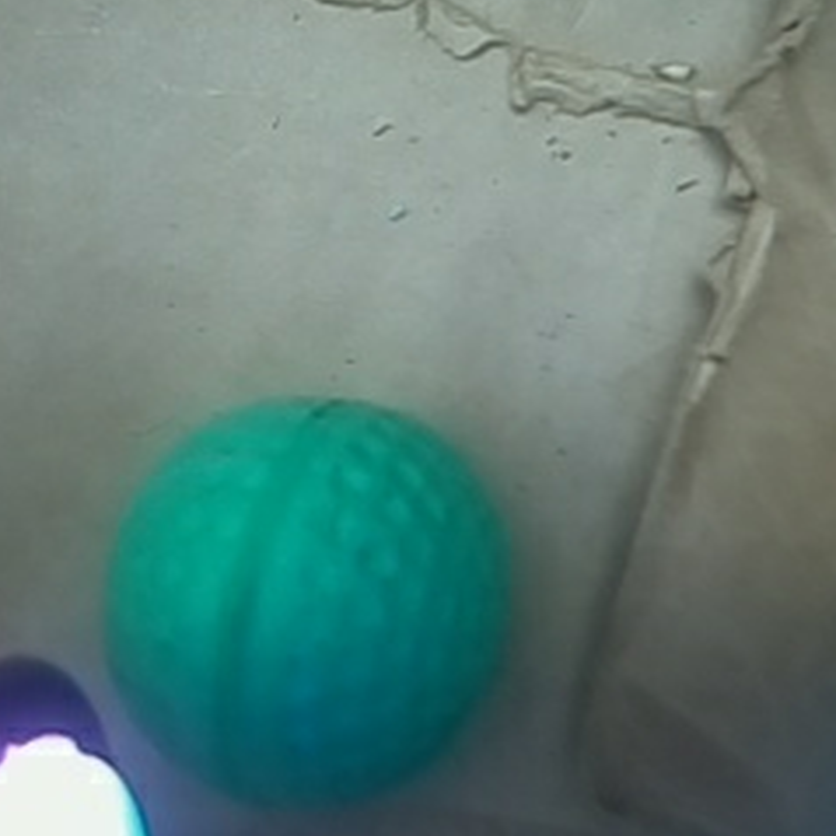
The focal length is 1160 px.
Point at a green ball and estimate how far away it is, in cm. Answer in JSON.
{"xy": [306, 578], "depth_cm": 10.1}
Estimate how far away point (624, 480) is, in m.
0.139
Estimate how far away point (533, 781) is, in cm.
14.0
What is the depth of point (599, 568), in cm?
13.9
